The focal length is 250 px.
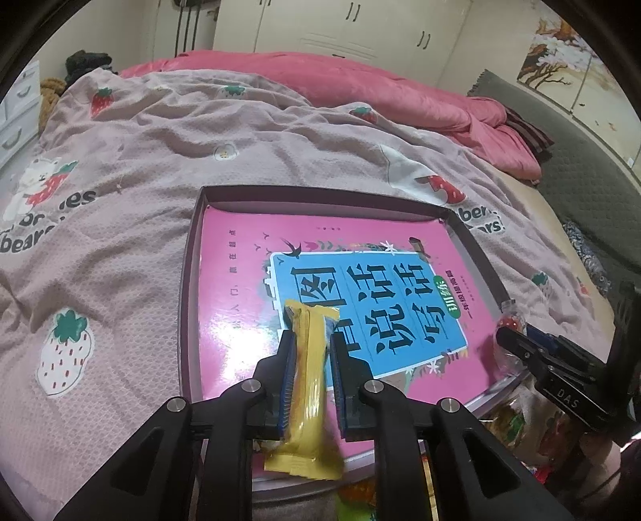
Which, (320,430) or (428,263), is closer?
(320,430)

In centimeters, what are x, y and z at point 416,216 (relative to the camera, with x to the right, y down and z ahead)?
(12.3, -7.2, 28.1)

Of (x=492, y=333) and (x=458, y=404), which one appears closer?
(x=458, y=404)

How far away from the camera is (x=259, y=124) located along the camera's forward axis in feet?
1.04

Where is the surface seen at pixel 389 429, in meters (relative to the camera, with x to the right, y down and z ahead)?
(0.021, 0.044, 0.058)

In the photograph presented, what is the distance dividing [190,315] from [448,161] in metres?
0.53

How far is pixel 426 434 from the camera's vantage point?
63 millimetres

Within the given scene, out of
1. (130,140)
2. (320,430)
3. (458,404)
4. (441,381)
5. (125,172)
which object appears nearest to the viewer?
(458,404)

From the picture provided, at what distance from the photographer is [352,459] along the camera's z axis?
122 millimetres

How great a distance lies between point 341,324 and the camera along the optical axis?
0.18 metres

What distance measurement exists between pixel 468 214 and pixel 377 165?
16.1 cm

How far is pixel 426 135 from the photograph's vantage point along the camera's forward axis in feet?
1.48

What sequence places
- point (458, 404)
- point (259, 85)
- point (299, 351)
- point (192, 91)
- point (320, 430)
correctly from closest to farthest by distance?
point (458, 404), point (320, 430), point (299, 351), point (192, 91), point (259, 85)

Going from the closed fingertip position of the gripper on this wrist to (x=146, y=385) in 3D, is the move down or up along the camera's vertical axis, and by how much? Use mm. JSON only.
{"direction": "down", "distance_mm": 34}

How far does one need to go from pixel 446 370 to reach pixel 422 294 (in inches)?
2.98

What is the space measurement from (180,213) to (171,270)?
0.208 feet

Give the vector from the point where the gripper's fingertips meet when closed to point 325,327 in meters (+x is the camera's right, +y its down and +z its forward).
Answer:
(0.006, -0.004, 0.012)

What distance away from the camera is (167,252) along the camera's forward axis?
17.1 cm

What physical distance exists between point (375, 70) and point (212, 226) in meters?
1.39

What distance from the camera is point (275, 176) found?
262 millimetres

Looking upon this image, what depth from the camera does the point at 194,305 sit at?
148mm

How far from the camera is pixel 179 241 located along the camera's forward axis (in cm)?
18.2

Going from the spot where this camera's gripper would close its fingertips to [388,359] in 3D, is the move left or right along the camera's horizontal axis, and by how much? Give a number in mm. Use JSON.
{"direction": "right", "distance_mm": 54}

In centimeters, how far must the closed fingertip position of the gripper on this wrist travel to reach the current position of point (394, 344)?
8.1

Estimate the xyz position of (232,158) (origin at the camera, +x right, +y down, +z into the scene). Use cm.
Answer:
(-10.1, -14.1, 26.6)

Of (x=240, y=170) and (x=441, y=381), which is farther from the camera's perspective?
(x=240, y=170)

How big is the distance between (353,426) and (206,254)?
162mm
